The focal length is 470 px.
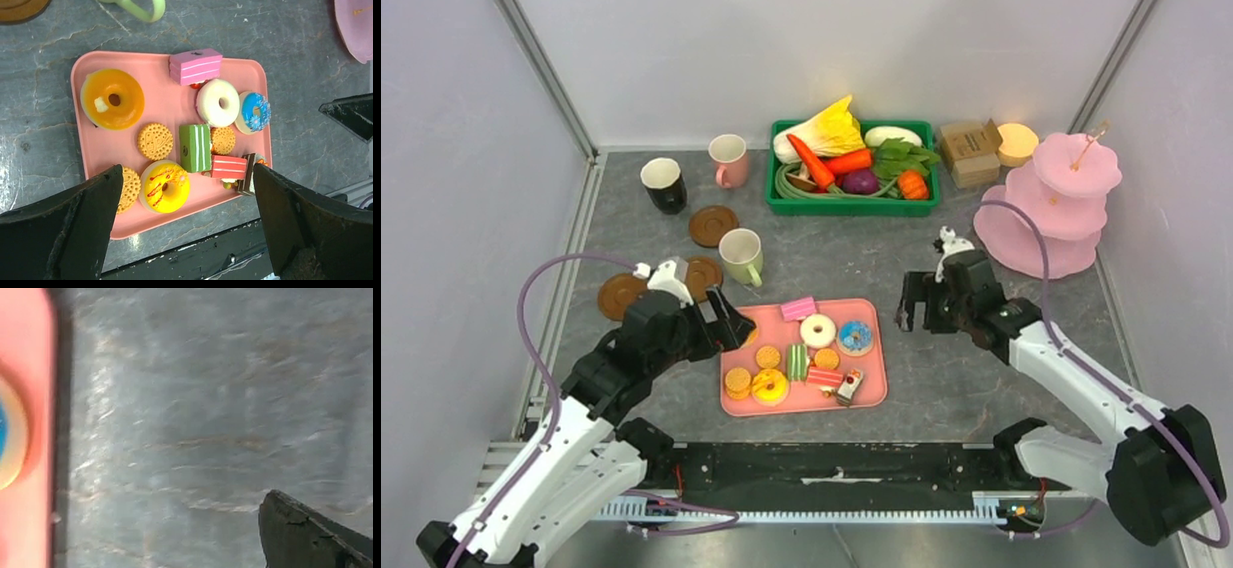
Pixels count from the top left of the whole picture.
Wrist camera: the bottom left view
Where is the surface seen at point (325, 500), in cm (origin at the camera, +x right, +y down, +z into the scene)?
(6.2, 3.3, 22.1)

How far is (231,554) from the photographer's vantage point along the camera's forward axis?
23.3 centimetres

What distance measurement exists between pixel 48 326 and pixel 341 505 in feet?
0.516

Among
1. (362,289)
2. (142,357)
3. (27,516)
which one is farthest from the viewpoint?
(27,516)

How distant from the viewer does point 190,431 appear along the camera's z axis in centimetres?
22.7

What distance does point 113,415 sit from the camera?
0.232 meters

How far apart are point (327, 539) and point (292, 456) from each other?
0.118 m

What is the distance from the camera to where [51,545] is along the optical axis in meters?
0.249

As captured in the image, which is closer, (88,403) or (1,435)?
(1,435)

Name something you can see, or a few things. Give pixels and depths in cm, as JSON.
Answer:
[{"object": "tray", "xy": [31, 551], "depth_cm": 24.9}]

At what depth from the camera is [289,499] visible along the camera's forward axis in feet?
0.447

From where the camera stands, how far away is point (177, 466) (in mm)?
231

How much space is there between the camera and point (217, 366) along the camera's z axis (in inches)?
8.67

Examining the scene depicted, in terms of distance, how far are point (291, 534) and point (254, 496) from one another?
0.102 metres

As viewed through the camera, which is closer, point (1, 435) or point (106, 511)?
point (1, 435)

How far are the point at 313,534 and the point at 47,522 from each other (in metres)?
0.164

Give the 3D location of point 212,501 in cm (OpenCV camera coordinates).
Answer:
(1.2, 3.6, 23.1)

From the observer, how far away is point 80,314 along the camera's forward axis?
8.95 inches
